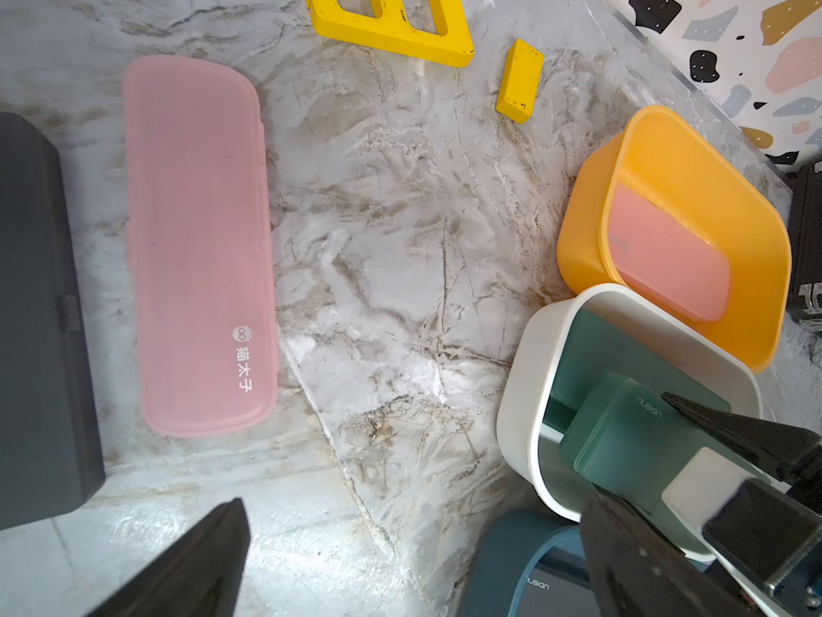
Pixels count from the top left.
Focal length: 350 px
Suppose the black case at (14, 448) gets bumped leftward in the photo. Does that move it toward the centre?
No.
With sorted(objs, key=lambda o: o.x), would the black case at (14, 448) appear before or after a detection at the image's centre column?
Before.
